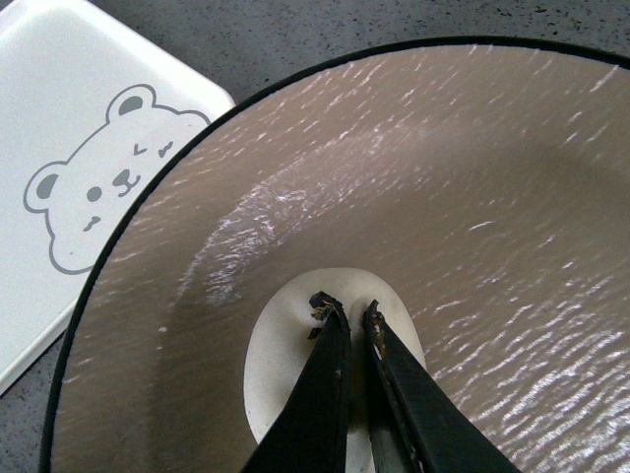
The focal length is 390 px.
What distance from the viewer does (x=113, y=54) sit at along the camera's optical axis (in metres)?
0.263

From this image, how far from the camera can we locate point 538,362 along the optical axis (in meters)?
0.111

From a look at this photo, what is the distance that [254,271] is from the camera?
14.3cm

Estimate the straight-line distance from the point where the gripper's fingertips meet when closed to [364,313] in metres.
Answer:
0.009

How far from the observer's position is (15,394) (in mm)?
193

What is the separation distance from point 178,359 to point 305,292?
0.057 metres

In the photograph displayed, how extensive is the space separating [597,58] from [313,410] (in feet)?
0.417

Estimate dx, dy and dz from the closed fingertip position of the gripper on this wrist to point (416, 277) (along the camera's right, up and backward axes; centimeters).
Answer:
(2.5, 1.0, -2.8)

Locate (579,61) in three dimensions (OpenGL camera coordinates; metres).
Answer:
(0.079, 0.054, -0.116)

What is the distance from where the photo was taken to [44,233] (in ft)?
0.719

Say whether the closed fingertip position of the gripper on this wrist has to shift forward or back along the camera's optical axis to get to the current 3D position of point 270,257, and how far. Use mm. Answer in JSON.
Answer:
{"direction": "forward", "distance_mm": 43}

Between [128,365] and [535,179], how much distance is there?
14.4 centimetres

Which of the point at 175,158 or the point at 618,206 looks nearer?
the point at 618,206

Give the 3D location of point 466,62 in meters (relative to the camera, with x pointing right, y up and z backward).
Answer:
(0.050, 0.059, -0.129)

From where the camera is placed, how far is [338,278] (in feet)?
0.344

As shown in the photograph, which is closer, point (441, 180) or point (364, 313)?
point (364, 313)

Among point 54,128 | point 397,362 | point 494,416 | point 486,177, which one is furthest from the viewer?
point 54,128

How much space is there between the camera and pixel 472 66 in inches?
5.06

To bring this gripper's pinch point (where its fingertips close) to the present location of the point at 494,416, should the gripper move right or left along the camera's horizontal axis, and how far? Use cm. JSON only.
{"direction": "right", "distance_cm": 4.1}

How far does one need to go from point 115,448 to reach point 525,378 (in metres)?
0.121

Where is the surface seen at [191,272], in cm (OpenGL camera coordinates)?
(-4.4, -1.1, -14.0)

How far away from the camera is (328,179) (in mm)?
145

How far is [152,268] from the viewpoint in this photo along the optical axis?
0.448ft

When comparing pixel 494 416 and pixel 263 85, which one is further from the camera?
pixel 263 85

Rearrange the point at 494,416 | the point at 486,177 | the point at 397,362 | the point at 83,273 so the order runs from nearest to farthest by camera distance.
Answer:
the point at 397,362 → the point at 494,416 → the point at 486,177 → the point at 83,273

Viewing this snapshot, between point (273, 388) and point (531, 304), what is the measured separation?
0.080 metres
